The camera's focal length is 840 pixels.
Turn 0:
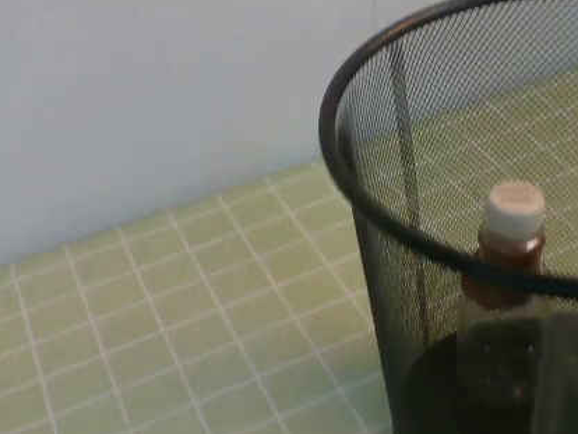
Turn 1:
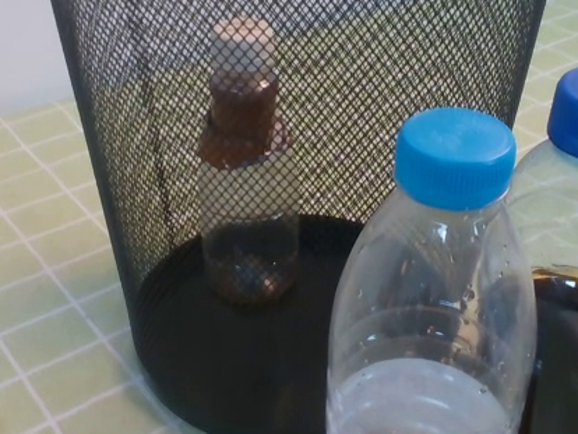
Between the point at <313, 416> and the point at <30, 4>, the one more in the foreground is the point at <313, 416>.
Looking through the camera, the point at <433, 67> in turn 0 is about 46.3 cm away.
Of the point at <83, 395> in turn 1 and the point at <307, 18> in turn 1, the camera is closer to the point at <307, 18> in turn 1.
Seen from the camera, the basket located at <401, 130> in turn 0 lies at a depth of 47.1 cm.
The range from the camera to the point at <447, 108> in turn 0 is 48.5 cm.
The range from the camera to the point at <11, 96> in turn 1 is 72.2 cm.
